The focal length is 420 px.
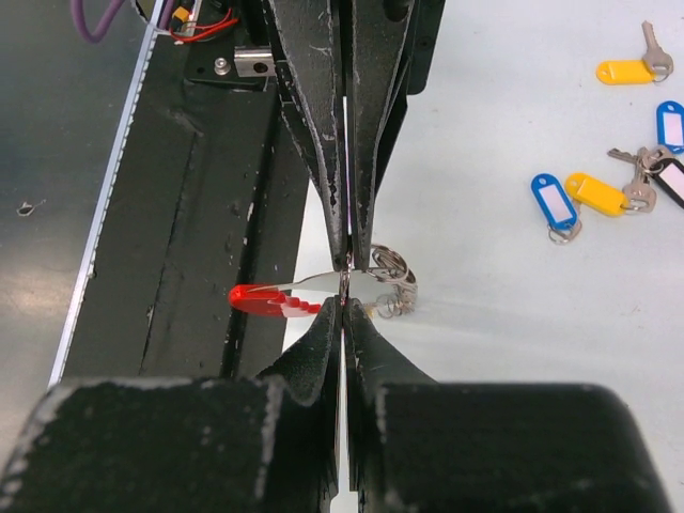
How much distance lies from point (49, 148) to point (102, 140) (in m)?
0.046

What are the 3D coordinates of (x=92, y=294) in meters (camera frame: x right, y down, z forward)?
(-0.198, 0.028, 0.323)

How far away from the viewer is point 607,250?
0.317 meters

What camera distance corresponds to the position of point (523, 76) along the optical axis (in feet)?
1.159

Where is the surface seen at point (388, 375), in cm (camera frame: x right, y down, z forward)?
(0.8, 2.2, 8.0)

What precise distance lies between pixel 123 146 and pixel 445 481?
392mm

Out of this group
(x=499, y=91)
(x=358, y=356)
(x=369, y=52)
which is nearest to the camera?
(x=358, y=356)

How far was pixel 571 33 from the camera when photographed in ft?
1.182

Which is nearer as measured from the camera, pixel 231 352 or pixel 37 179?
pixel 231 352

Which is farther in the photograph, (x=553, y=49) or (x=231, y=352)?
(x=553, y=49)

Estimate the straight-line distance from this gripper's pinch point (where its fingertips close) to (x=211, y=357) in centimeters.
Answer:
19.6

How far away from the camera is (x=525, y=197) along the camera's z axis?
33.0 centimetres

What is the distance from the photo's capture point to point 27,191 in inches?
13.61

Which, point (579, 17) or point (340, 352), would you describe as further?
point (579, 17)

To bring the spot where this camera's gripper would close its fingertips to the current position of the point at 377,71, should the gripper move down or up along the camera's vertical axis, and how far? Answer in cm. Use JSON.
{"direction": "up", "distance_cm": 7.2}

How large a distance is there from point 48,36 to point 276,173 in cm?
25.3

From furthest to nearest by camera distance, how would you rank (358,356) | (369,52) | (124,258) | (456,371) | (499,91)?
(499,91), (124,258), (456,371), (369,52), (358,356)

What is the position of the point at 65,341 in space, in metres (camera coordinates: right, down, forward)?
(-0.214, 0.063, 0.316)

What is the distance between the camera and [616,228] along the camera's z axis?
321 millimetres

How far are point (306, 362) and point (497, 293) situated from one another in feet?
0.843

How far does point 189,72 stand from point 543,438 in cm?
40.4

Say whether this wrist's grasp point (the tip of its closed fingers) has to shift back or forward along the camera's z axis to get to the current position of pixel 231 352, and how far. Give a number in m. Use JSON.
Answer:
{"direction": "forward", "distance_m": 0.165}

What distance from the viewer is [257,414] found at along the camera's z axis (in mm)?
33

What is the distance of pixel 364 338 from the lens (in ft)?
0.337

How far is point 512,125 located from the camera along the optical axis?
0.344 meters

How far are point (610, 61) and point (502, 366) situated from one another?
10.68 inches

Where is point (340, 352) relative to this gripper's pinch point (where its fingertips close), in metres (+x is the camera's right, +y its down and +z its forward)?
(0.000, 0.005, -0.052)
